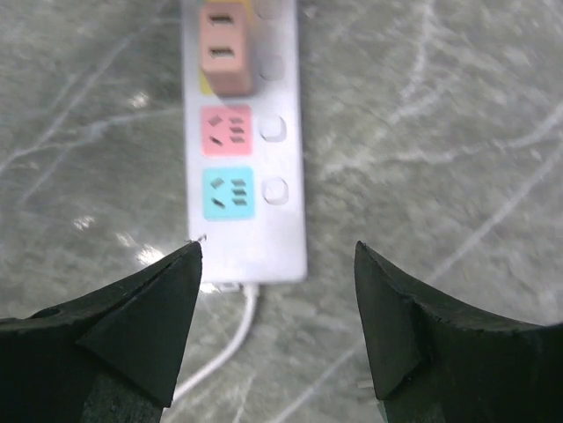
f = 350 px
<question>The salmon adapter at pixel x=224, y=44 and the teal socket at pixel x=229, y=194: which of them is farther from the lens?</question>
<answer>The teal socket is the farther one.</answer>
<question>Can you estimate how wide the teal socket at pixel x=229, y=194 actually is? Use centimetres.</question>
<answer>About 3.3 centimetres.</answer>
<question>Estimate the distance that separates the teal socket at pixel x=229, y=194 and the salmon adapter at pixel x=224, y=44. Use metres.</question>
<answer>Approximately 0.091 metres.</answer>
